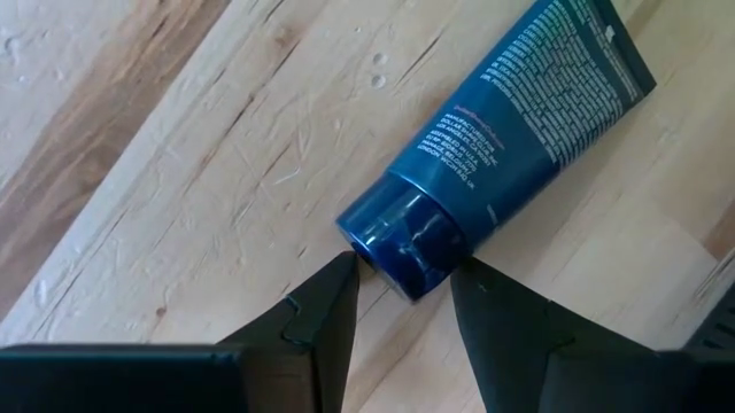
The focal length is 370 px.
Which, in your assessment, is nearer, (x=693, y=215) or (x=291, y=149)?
(x=291, y=149)

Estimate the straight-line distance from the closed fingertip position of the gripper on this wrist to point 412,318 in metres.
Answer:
0.014

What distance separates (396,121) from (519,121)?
1.21 inches

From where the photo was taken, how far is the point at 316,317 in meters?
0.068

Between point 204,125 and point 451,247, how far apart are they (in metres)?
0.067

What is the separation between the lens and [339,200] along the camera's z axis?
101mm

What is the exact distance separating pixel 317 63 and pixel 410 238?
49mm

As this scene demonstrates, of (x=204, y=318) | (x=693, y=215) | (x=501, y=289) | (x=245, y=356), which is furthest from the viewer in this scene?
(x=693, y=215)

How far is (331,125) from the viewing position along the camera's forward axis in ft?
0.316

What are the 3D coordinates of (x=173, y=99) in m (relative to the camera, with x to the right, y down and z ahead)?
(-0.047, -0.026, 0.089)

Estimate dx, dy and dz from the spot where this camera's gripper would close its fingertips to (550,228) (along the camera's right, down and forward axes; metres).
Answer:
(0.046, -0.013, 0.005)

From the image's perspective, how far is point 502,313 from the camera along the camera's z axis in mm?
73

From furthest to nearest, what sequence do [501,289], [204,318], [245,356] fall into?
[204,318] > [501,289] > [245,356]

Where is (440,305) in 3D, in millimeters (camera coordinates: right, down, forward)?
(21, 29, 112)

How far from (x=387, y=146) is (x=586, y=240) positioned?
2.82 inches

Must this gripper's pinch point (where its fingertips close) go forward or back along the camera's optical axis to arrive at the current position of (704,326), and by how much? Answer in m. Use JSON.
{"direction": "forward", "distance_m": 0.023}

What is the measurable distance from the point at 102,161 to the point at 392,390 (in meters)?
0.101

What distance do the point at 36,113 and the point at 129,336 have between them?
59 millimetres

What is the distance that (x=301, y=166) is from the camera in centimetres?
9.7

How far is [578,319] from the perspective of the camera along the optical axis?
66 millimetres

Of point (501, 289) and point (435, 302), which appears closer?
point (501, 289)

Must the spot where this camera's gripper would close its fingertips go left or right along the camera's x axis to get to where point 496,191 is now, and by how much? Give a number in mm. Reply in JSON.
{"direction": "right", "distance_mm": 21}

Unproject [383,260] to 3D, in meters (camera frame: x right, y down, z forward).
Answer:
(0.003, 0.012, 0.089)

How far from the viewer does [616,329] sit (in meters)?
0.127

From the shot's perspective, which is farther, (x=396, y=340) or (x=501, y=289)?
(x=396, y=340)

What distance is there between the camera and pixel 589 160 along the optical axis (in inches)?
4.41

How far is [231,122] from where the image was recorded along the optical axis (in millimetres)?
92
